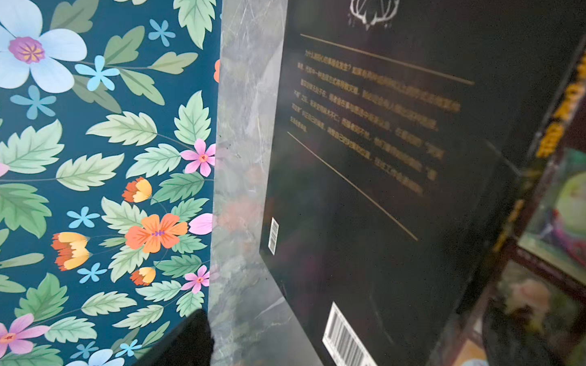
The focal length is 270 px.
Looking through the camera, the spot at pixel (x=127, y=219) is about 0.45 metres away.
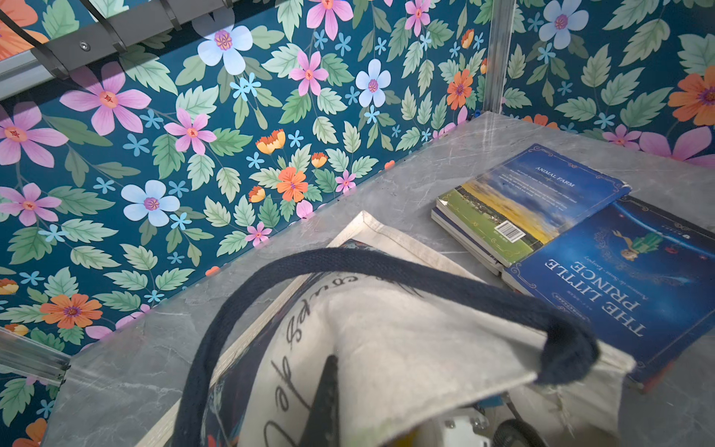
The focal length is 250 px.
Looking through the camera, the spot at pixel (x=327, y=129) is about 0.53 metres away.
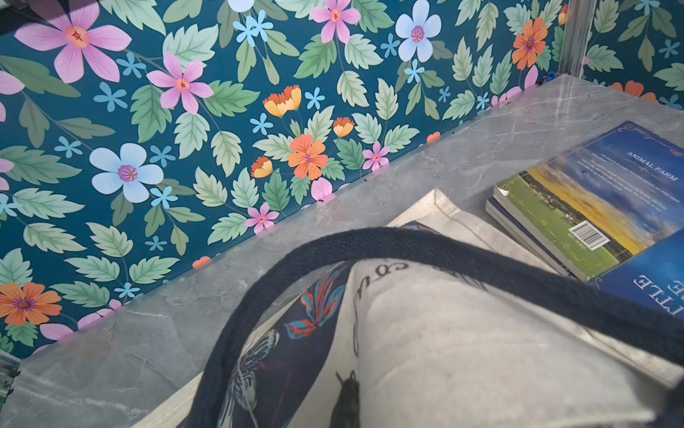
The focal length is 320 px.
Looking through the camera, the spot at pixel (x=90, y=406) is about 0.45 metres away.
